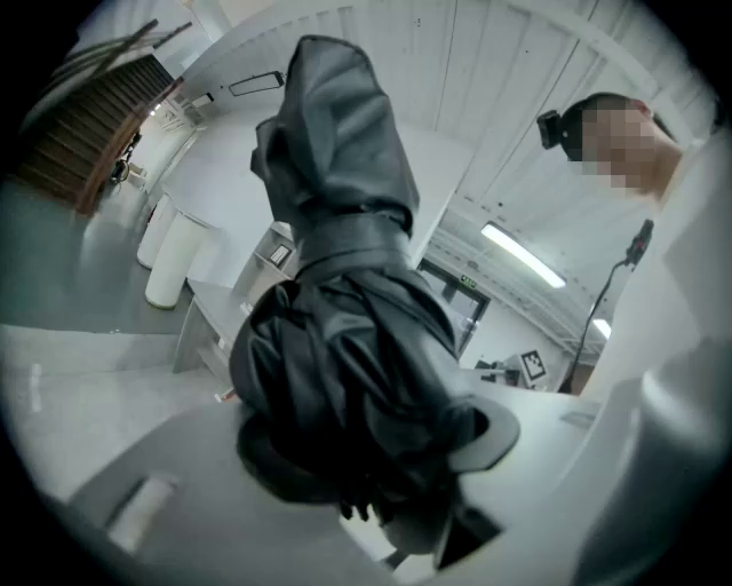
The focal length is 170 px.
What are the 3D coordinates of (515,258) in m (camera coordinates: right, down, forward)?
(2.131, -0.509, 2.106)

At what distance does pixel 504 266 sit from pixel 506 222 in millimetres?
941

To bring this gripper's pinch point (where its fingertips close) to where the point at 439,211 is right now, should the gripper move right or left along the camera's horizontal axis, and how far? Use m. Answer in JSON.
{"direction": "right", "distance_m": 0.480}

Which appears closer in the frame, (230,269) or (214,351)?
(214,351)

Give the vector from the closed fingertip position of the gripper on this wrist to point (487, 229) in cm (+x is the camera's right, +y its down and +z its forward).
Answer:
(118.7, -70.1, 141.4)

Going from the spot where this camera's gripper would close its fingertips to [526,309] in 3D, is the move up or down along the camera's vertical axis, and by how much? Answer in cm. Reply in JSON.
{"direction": "down", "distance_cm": 33.2}

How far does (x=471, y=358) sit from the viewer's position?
346.6 centimetres

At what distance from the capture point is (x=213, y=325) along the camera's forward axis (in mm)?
694

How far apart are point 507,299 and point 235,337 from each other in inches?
171.16

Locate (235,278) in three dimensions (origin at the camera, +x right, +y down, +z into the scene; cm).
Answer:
(-112.1, -11.3, 120.2)

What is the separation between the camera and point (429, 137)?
122.7cm

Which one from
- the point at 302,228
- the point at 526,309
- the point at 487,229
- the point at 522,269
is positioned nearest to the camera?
the point at 302,228

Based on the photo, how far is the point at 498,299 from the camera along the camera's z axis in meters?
3.509

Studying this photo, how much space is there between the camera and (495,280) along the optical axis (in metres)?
3.144

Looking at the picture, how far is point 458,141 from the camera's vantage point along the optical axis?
3.945 feet

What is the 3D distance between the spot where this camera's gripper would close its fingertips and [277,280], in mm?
1256

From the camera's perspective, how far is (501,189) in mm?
1410

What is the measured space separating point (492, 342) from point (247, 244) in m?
4.717

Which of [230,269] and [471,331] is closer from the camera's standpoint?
[230,269]

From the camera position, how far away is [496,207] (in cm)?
166.7

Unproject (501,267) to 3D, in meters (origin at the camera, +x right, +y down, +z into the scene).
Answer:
(2.212, -0.428, 2.523)

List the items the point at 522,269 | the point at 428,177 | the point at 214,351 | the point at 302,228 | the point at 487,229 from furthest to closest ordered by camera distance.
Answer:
the point at 522,269, the point at 487,229, the point at 428,177, the point at 214,351, the point at 302,228

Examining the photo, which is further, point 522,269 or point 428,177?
point 522,269

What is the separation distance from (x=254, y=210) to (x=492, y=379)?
183.3cm

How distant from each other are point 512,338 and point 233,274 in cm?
521.7

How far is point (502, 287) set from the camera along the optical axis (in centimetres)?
315.5

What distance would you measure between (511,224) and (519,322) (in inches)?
118.10
